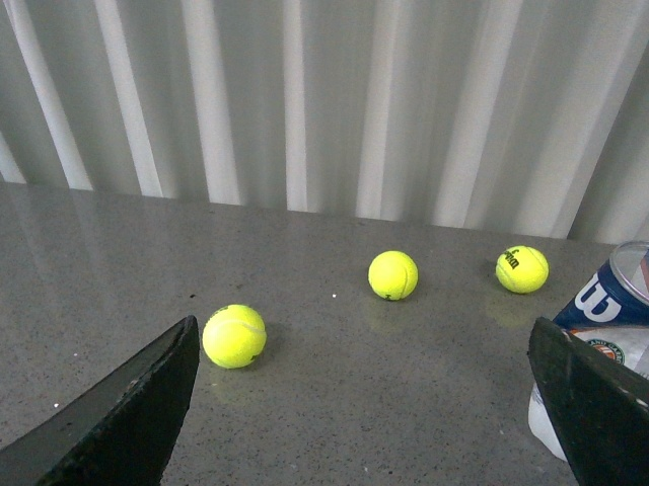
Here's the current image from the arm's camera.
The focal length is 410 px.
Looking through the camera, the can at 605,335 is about 0.31 metres away.
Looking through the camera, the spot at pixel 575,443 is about 0.08 metres away.
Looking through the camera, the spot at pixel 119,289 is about 0.55 metres away.
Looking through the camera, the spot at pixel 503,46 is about 0.58 metres away.
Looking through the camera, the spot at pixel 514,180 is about 0.70 metres away.
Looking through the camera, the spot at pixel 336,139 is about 0.70 metres away.
